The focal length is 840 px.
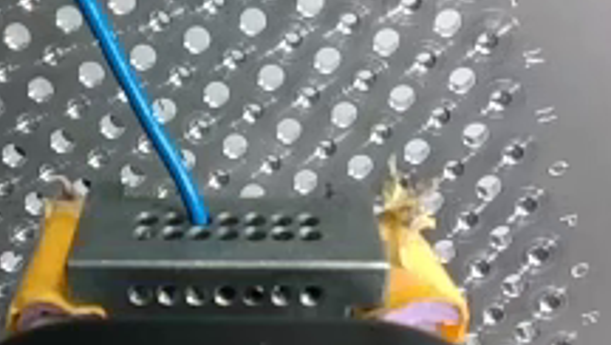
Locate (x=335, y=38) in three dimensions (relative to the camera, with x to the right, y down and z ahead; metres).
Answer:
(0.010, -0.045, 0.284)

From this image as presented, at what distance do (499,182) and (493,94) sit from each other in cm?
3.2

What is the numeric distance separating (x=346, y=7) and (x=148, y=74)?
0.234 ft

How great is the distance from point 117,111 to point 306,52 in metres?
0.070

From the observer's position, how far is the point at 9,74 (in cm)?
29.5

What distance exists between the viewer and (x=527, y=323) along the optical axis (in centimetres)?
32.2

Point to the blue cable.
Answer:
(94, 15)

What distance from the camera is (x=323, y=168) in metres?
0.302

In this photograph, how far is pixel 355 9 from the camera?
0.280 m

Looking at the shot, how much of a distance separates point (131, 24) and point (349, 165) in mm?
90

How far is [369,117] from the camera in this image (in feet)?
0.963

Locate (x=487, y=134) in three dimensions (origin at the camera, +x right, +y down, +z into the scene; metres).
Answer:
(0.061, -0.013, 0.294)

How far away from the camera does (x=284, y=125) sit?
0.970 feet

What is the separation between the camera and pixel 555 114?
0.291 meters

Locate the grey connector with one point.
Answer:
(222, 270)

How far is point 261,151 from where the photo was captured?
30.0 centimetres
